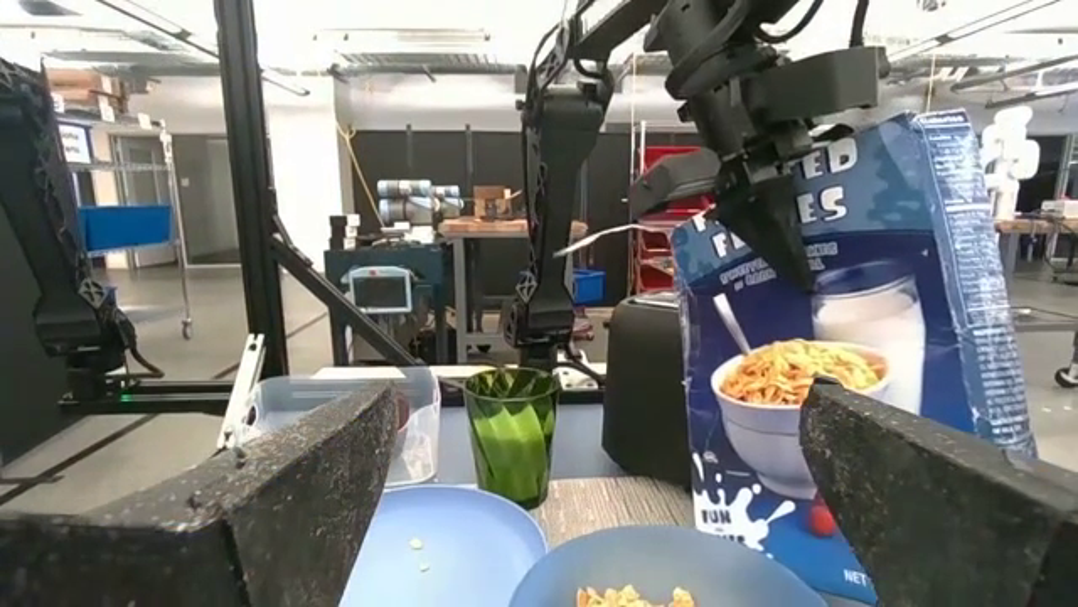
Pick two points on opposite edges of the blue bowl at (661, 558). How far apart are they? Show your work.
Real size ≈ 14.7 cm
Opposite edges: (533, 566), (784, 566)
Size in the image = 784 - 533 = 251 px
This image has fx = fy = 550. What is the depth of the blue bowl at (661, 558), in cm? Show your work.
Distance = focal length × real size / size in the image = 550 × 14.7 / 251 = 32.2 cm
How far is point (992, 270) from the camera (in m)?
0.255
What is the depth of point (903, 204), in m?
0.275
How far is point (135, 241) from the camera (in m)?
3.473
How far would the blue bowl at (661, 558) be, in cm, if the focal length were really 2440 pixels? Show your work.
Distance = focal length × real size / size in the image = 2440 × 14.7 / 251 = 142.9 cm
